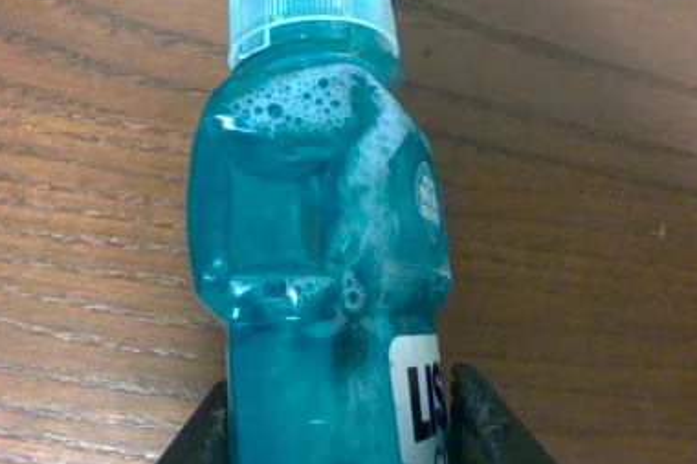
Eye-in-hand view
In the end effector frame, the vertical misalignment between the approach axis and the bottle at <316, 215> is 4 cm up.
